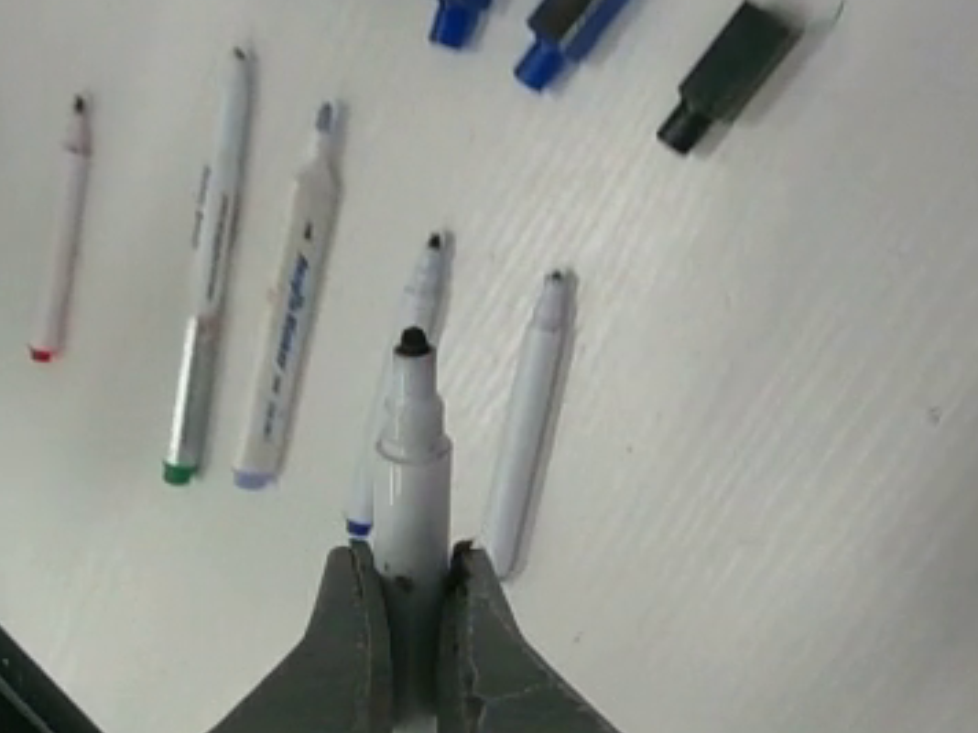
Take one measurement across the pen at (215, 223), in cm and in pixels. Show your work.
Actual size: about 12.9 cm
Edge pixels: (179, 485), (240, 50)
Size in pixels = sqrt((240 - 179)^2 + (485 - 50)^2) = 439 px
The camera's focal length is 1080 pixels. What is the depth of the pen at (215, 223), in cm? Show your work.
Depth = focal length * actual size / size in pixels = 1080 * 12.9 / 439 = 31.7 cm
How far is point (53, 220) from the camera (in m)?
0.351
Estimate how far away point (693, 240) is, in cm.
24.3
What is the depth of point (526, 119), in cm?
25.9
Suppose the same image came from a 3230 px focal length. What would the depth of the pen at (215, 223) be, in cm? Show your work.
Depth = focal length * actual size / size in pixels = 3230 * 12.9 / 439 = 94.9 cm
